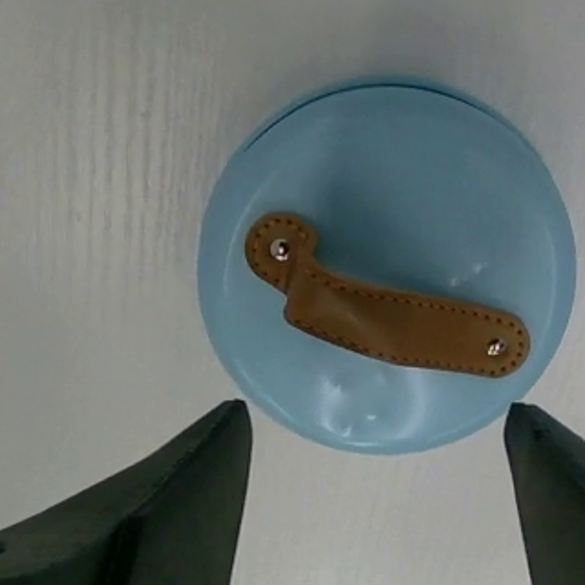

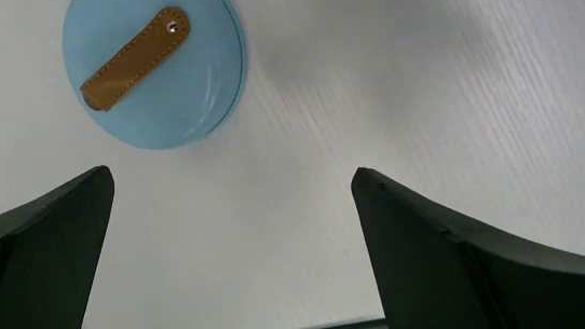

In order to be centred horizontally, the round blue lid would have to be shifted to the right.
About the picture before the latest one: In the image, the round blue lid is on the right.
